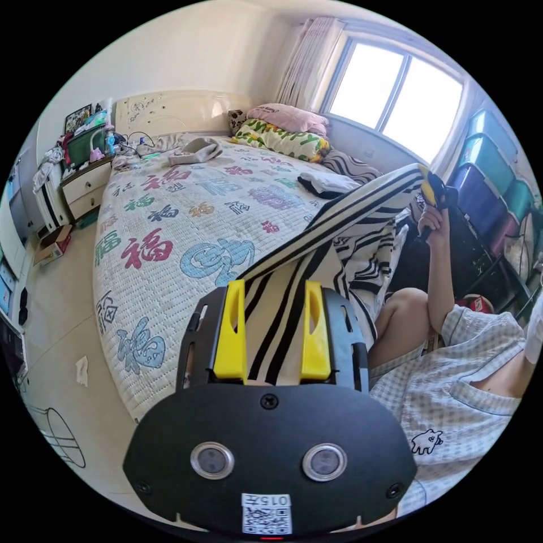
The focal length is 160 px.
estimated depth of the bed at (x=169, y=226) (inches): 13
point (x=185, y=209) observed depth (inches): 15
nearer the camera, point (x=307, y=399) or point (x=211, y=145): point (x=307, y=399)
